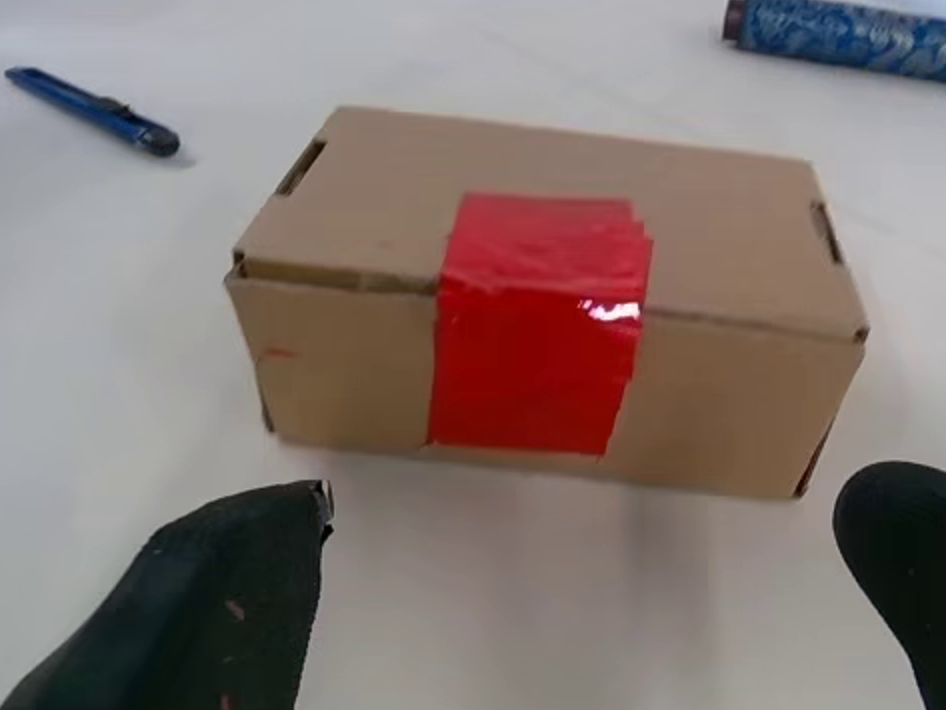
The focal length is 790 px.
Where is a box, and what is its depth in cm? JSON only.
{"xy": [539, 307], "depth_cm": 16.0}
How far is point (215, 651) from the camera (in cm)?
6.6
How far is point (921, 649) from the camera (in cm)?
8.5
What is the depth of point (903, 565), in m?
0.089
